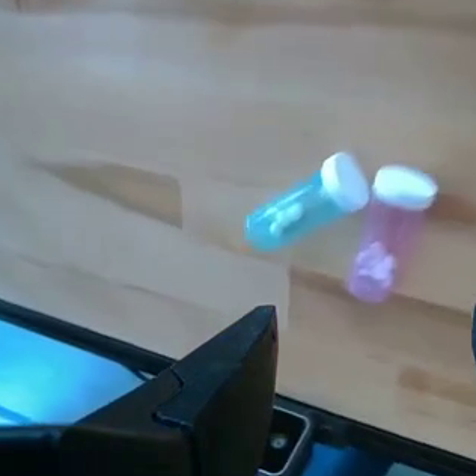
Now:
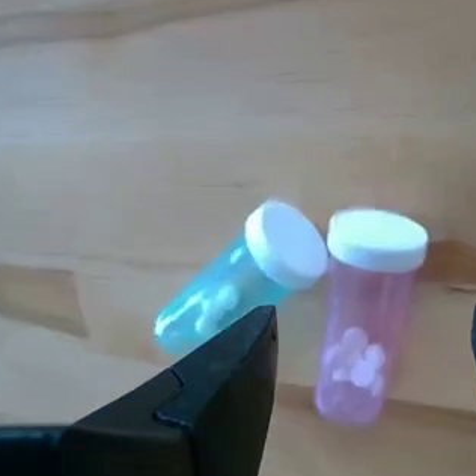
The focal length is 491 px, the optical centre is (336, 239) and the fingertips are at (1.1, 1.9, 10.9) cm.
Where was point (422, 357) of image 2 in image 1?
[421, 267]
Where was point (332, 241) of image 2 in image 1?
[376, 185]
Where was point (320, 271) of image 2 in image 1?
[364, 202]
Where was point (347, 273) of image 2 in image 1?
[381, 206]
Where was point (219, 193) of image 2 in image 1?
[301, 140]
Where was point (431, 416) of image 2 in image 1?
[422, 307]
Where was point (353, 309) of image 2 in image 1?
[380, 230]
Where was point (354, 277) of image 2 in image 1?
[385, 209]
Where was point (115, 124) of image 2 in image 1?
[230, 81]
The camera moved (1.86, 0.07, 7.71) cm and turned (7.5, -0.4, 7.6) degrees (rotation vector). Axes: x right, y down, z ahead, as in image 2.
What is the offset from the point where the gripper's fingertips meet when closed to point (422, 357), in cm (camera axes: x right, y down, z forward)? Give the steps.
In image 1: (421, 267)
Lens distortion: small
With the camera's turn undone = (421, 267) rotated by (-7.5, 0.4, -7.6) degrees = (433, 320)
Shift in y = 320 - 357 = -37 px
Pixels from centre = 320 - 239 = 81 px
Depth = (focal length × move down - pixels from centre × move ahead) / shift = (491 × 0.07 - 81 × 7.71) / (-37) = (34.37 - 624.51) / (-37) = -590.14 / (-37) = 15.9 cm
Right of the camera = (x - centre x) × depth / focal length = (422 - 336) × 15.9 / 491 = 2.8 cm
Down from the camera = (y - centre y) × depth / focal length = (357 - 239) × 15.9 / 491 = 3.8 cm
From the fingertips = (right, down, depth) - fingertips = (2.8, 3.8, 15.9) - (1.1, 1.9, 10.9) = (1.7, 1.9, 5.0) cm
Would closing now pinch that exact spot? no
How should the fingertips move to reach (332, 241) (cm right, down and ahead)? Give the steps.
In image 1: (376, 185)
Lens distortion: small
With the camera's turn undone = (376, 185) rotated by (-7.5, 0.4, -7.6) degrees = (376, 244)
Shift in x = 376 - 332 = 44 px
Pixels from centre = 376 - 336 = 40 px
Depth = (focal length × move right - pixels from centre × move ahead) / shift = (491 × 1.86 - 40 × 7.71) / 44 = (913.26 - 308.4) / 44 = 604.86 / 44 = 13.7 cm
Right of the camera = (x - centre x) × depth / focal length = (332 - 336) × 13.7 / 491 = -0.1 cm
Down from the camera = (y - centre y) × depth / focal length = (241 - 239) × 13.7 / 491 = 0.1 cm
From the fingertips = (right, down, depth) - fingertips = (-0.1, 0.1, 13.7) - (1.1, 1.9, 10.9) = (-1.2, -1.8, 2.8) cm
Would closing now pinch that exact spot? no
